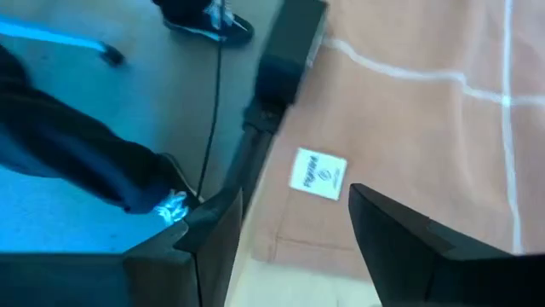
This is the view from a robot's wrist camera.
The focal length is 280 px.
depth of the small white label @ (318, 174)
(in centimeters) around 17.1 cm
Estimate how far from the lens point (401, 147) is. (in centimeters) around 18.4 cm
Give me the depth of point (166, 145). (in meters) around 0.162 m
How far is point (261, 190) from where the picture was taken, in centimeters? around 16.4 cm
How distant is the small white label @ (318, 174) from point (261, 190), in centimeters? around 3.7 cm
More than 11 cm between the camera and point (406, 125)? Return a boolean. true
